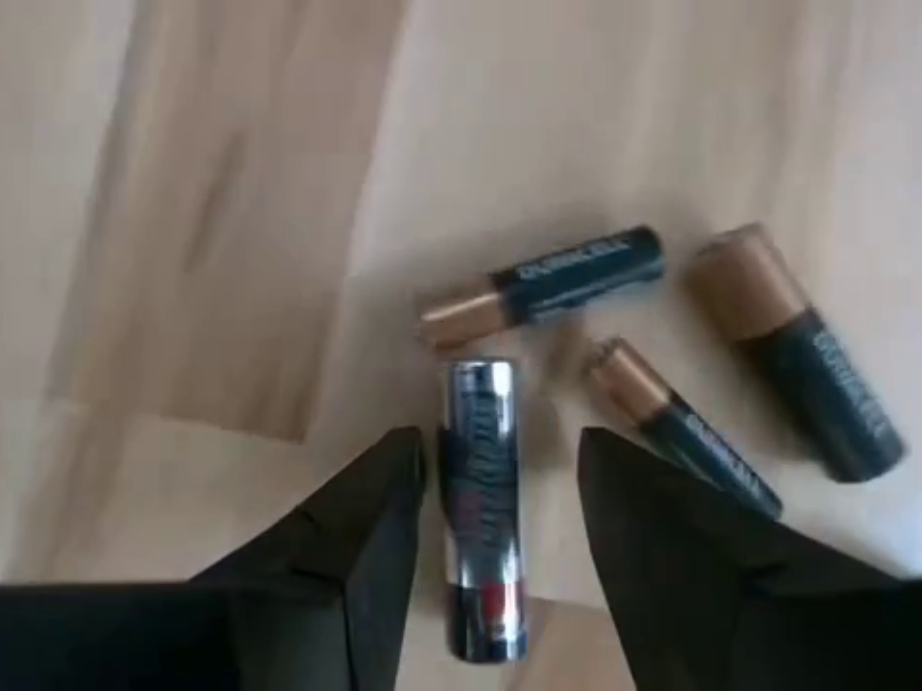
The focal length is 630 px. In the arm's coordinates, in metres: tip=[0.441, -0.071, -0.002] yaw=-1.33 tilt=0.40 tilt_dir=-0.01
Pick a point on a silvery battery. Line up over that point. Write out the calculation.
Silvery battery: at (481, 459)
Where the gripper would land: (507, 452)
Offset right in the picture ~ -0.005 m
Offset up in the picture ~ -0.001 m
Picture right, in the arm's axes = (cos(yaw), sin(yaw)) = (cos(-1.33), sin(-1.33)) = (0.238, -0.971)
Picture up, in the arm's axes = (-sin(yaw), cos(yaw)) = (0.971, 0.238)
Move = offset right * picture right + offset up * picture up = -0.005 * (0.238, -0.971) + (-0.001) * (0.971, 0.238) = (-0.002, 0.005) m
Target = tip + move = (0.441, -0.071) + (-0.002, 0.005) = (0.439, -0.066) m
Distance to move = sqrt((-0.002)**2 + 0.005**2) = 0.005 m
Already lined up (within 0.02 m)? 0.005 < 0.02, so yes
